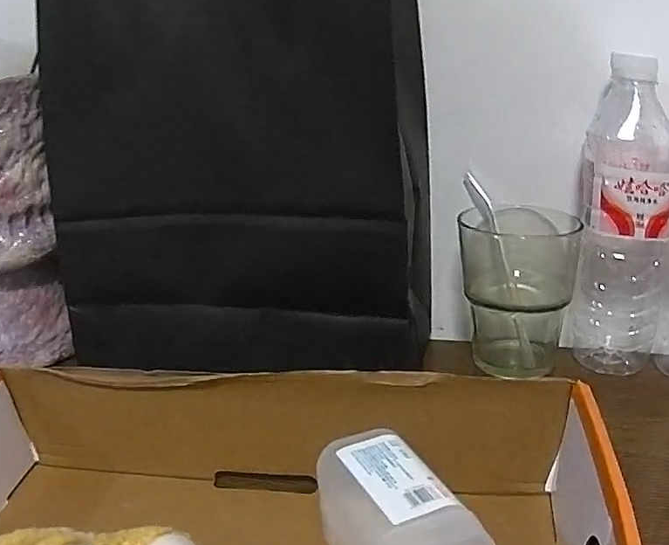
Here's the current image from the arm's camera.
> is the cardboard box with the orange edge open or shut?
the cardboard box is open.
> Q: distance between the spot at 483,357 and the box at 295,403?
About 17.6cm.
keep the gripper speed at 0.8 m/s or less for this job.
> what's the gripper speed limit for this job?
0.8 m/s
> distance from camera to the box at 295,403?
Roughly 31.8cm.
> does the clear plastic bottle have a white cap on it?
yes, the bottle has a white cap.
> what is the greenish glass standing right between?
the black bag and the labeled plastic bottle
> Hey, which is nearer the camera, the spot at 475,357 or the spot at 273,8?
It's the spot at 273,8.
